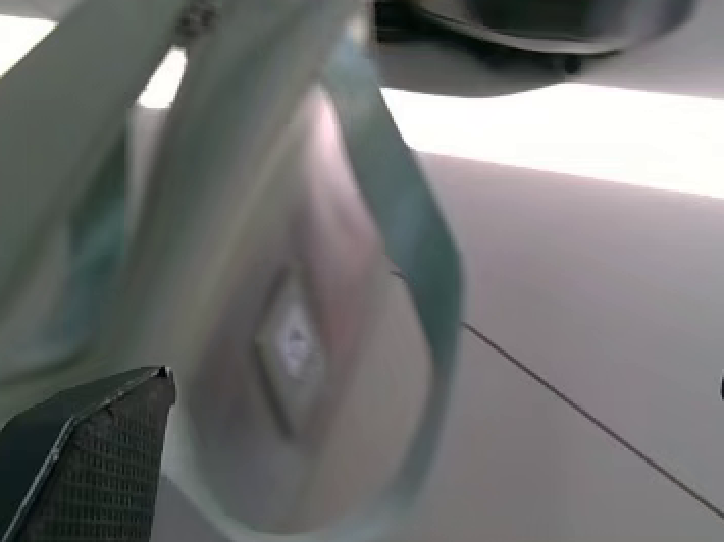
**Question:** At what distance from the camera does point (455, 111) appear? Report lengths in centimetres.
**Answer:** About 49.4 centimetres.

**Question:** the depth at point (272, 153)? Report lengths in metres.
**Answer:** About 0.196 metres.

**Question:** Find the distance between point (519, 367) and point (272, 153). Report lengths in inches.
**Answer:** About 7.0 inches.

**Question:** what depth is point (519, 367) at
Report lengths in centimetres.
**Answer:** About 33.6 centimetres.

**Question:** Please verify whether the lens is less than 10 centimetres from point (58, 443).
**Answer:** Yes.

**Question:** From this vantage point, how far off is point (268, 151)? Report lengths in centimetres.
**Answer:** About 19.3 centimetres.

